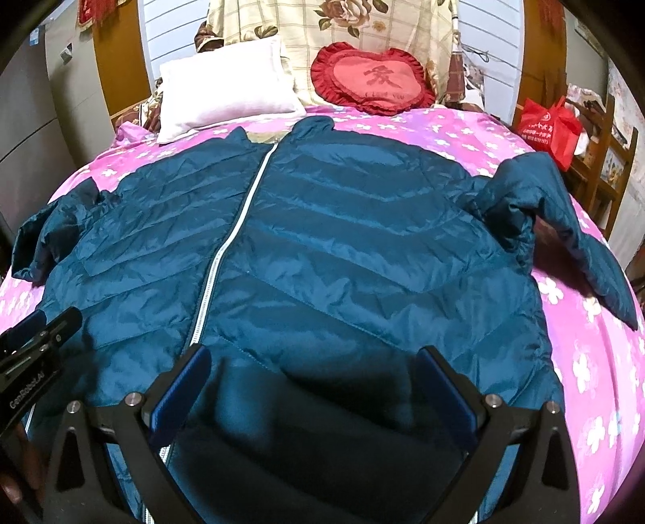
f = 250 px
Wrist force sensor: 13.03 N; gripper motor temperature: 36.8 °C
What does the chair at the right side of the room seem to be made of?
Brown wood
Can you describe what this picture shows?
A teal quilted jacket with a white zip is spread out on a bed with a pink floral sheet, with black gripper jaws in the foreground and a white pillow and a red heart-shaped cushion behind it.
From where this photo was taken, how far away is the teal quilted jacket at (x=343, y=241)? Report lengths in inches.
7.3 inches
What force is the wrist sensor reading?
13.03 N
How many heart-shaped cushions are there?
There is one heart-shaped cushion.
